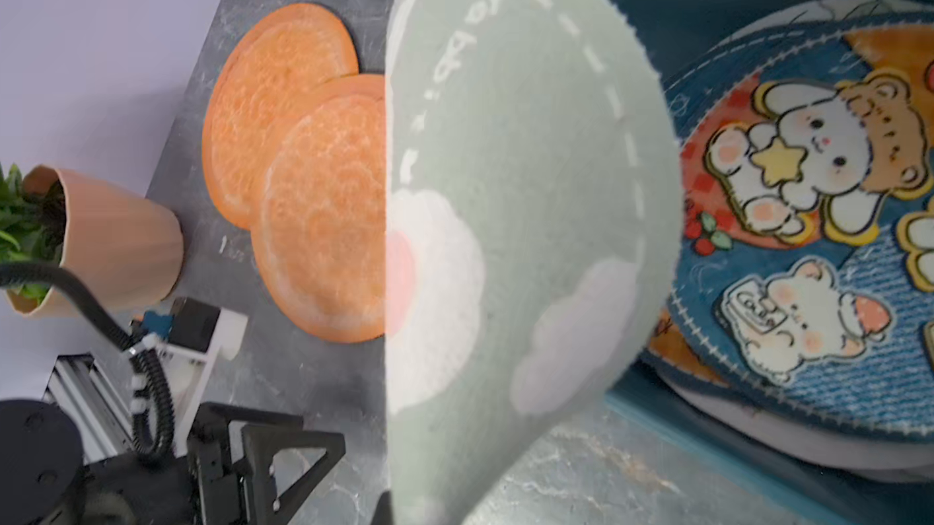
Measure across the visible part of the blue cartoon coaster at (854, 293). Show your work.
Real size ≈ 18.3 cm
Opposite edges: (852, 20), (852, 432)
Size in pixels = 432 − 20 = 412 px
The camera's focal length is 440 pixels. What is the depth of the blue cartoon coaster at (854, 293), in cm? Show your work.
Depth = focal length × real size ÷ size in pixels = 440 × 18.3 ÷ 412 = 19.5 cm
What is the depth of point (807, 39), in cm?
22.3
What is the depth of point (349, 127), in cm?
38.2
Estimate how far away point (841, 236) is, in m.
0.21
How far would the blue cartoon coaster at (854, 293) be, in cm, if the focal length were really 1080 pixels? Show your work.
Depth = focal length × real size ÷ size in pixels = 1080 × 18.3 ÷ 412 = 48.0 cm
